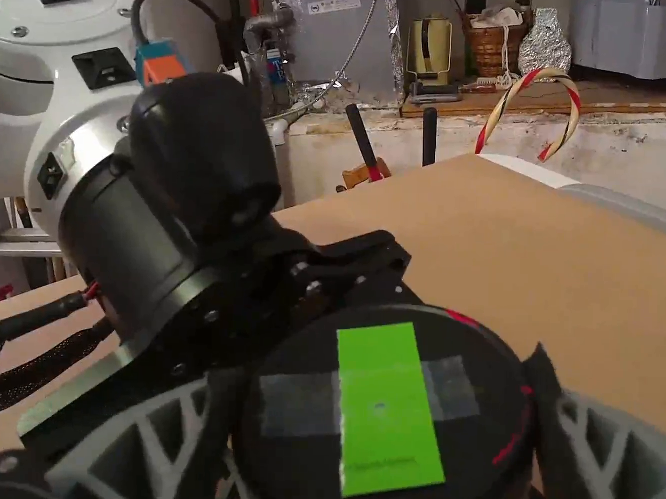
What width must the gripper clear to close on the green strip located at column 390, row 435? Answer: About 1.9cm.
